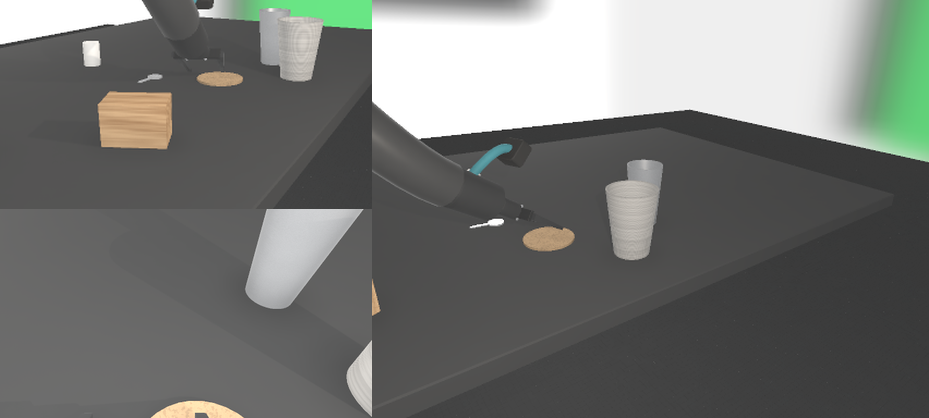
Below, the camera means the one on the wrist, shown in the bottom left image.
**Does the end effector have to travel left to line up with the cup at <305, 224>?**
Nope.

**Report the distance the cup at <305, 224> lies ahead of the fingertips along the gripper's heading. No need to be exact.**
4 centimeters.

